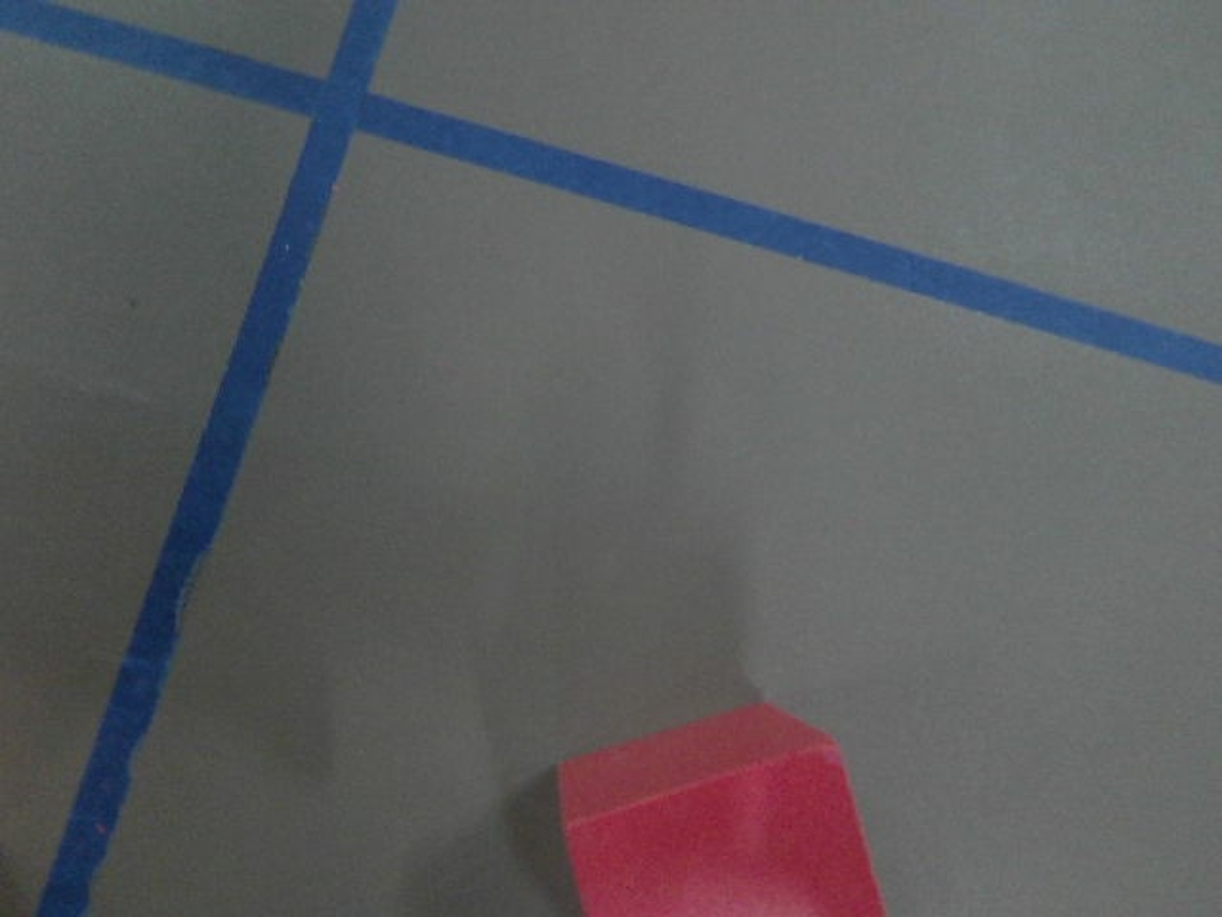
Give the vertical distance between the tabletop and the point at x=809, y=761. Around 2 inches
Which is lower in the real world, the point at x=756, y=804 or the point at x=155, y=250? The point at x=155, y=250
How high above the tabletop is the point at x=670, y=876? Around 2 inches
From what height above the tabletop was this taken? Around 8 inches
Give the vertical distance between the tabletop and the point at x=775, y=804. Around 2 inches
